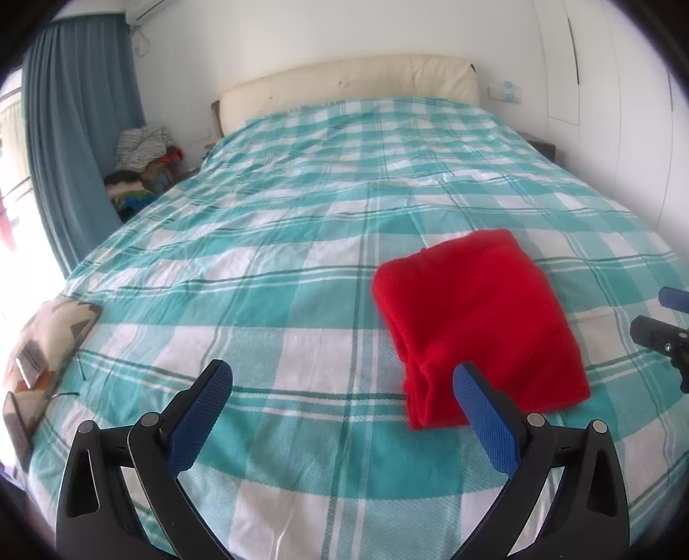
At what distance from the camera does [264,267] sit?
384 millimetres

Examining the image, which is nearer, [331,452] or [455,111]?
[331,452]

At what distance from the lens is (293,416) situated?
0.219m

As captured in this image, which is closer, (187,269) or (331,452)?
(331,452)

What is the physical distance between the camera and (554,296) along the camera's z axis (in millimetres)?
210

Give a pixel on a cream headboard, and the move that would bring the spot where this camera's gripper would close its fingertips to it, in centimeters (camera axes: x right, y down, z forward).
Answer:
(353, 82), offset (6.9, -117.7, 104.6)

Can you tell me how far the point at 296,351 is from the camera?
0.273 m

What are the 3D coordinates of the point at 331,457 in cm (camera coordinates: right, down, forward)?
(-0.8, 14.0, 18.4)

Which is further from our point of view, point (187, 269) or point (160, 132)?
point (160, 132)

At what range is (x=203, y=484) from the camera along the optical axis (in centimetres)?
16.3

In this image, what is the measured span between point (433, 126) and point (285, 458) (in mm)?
1344

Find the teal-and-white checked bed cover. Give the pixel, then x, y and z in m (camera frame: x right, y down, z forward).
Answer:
(275, 266), at (-0.095, -0.028, 0.378)

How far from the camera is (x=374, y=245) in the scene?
37.7cm

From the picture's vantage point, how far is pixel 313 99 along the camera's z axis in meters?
1.237

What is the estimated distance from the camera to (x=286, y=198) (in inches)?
24.86

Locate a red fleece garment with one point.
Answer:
[478,318]

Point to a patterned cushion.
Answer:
(48, 340)

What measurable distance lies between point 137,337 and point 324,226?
364 mm

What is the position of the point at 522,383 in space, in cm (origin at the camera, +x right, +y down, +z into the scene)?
(13.8, 7.4, 15.9)

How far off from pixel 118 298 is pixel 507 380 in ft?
2.133

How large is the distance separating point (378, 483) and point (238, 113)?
1.849 metres
